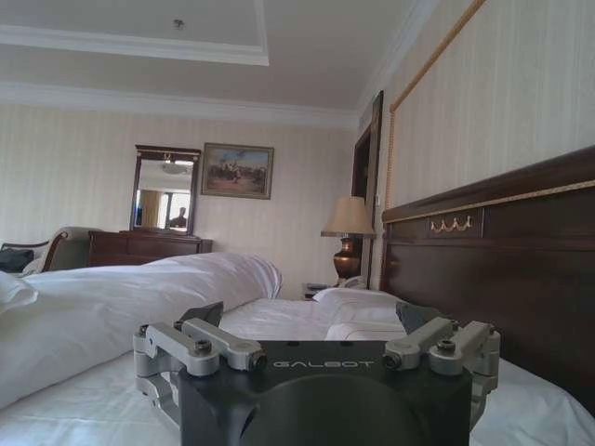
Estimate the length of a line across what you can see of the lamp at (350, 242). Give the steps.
True size: about 55.6 cm
Opposite edges: (337, 201), (359, 269)
Apparent size = sqrt((359 - 337)^2 + (269 - 201)^2) = 71 px
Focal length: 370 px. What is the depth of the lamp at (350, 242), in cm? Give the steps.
Depth = focal length * true size / apparent size = 370 * 55.6 / 71 = 289.7 cm
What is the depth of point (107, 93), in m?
4.188
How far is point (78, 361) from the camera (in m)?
0.829
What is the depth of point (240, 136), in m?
4.234
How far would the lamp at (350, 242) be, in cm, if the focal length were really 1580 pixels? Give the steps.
Depth = focal length * true size / apparent size = 1580 * 55.6 / 71 = 1237.3 cm
